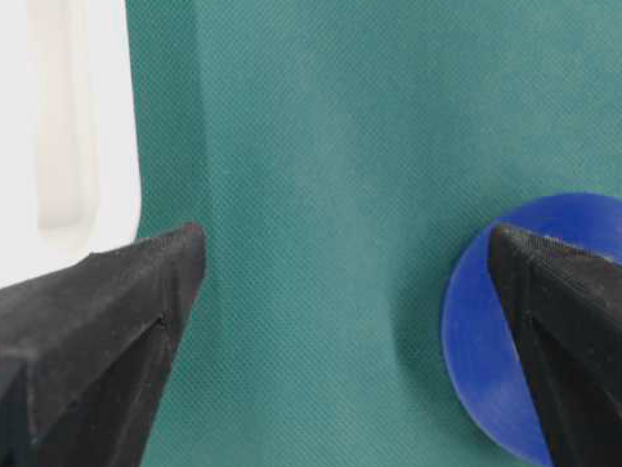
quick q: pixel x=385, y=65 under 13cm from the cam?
No
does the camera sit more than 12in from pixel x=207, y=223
No
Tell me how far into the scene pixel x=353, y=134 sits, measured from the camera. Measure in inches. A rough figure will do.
9in
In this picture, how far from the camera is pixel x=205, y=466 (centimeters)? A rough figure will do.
23cm
